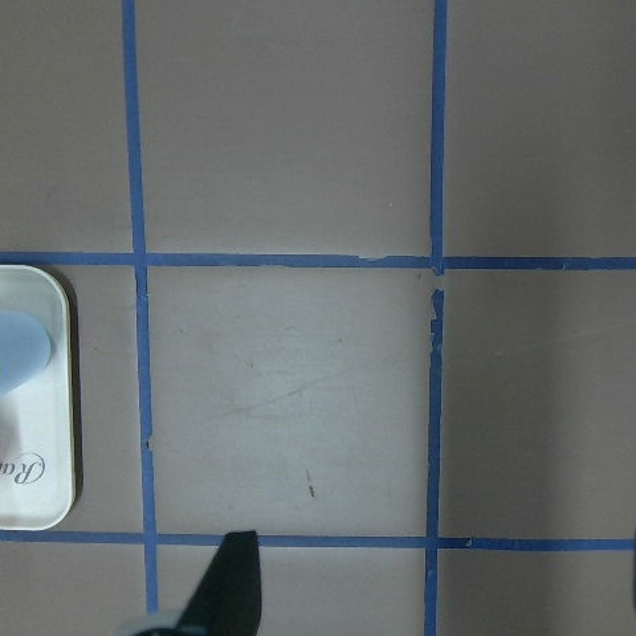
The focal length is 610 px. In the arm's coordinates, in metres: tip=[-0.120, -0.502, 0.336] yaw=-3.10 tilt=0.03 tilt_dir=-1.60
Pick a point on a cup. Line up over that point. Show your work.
Cup: at (8, 341)
Going straight down, the gripper lands at: (413, 354)
Gap right in the picture: about -0.291 m
Gap up in the picture: about 0.024 m
Picture right, in the arm's axes = (cos(yaw), sin(yaw)) = (cos(-3.10), sin(-3.10)) = (-0.999, -0.042)
Picture up, in the arm's axes = (-sin(yaw), cos(yaw)) = (0.042, -0.999)
Move = gap right * picture right + gap up * picture up = -0.291 * (-0.999, -0.042) + 0.024 * (0.042, -0.999) = (0.292, -0.012) m
Goal = tip + move = (-0.120, -0.502) + (0.292, -0.012) = (0.172, -0.514) m
Length of the move = sqrt(0.292^2 + (-0.012)^2) = 0.292 m
Lined up before moving (within 0.02 m)? 0.292 >= 0.02, so no
